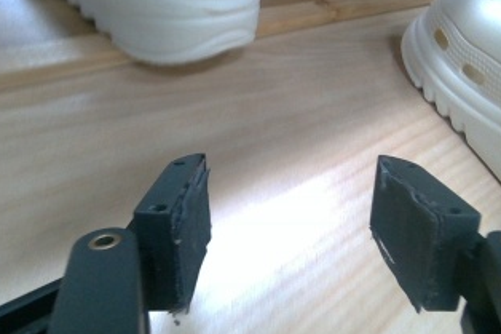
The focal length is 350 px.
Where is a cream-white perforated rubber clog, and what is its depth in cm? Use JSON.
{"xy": [169, 29], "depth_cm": 17.2}
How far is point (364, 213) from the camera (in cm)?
17.9
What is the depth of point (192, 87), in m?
0.20
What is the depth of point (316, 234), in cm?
16.4
